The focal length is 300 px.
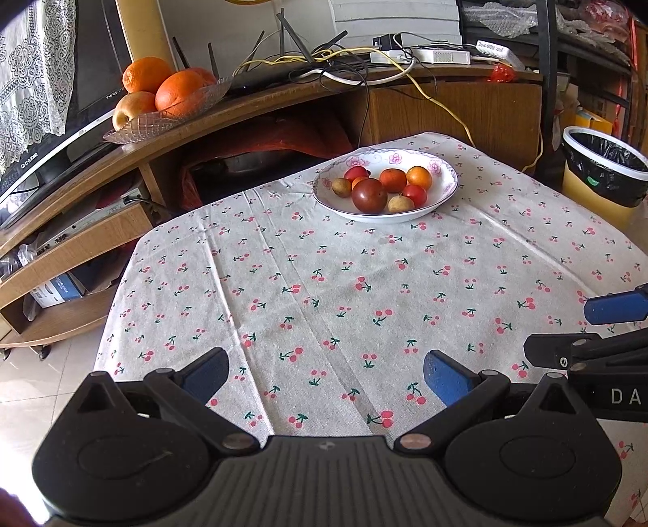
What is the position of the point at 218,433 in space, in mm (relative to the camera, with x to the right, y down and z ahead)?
(-25, 36, 62)

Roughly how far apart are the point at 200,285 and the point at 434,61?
62.8 cm

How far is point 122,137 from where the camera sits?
1.098 ft

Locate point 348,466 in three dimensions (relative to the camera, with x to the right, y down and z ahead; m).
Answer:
(0.005, 0.037, 0.052)

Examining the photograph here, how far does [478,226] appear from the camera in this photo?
11.82 inches

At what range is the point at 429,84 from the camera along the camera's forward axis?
0.433 meters

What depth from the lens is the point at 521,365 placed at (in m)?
0.180

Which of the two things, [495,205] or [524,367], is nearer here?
[524,367]

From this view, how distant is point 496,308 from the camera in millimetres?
221

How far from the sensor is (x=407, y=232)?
0.318 metres

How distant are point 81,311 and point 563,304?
86.8cm

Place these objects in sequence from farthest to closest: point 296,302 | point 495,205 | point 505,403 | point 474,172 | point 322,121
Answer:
point 322,121
point 474,172
point 495,205
point 296,302
point 505,403

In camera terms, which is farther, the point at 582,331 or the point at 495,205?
the point at 495,205

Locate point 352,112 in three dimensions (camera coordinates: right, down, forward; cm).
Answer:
(5.8, -35.3, 56.2)

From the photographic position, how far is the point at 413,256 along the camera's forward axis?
0.286m

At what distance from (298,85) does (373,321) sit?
0.392 meters

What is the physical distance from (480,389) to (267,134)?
53.8 cm

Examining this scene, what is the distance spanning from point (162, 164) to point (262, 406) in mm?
453

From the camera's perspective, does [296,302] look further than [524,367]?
Yes

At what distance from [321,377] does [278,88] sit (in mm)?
441

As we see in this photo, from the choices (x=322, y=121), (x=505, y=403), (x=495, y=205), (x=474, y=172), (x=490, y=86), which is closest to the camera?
(x=505, y=403)

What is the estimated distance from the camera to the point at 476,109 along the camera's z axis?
1.549 feet

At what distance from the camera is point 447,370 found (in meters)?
0.112
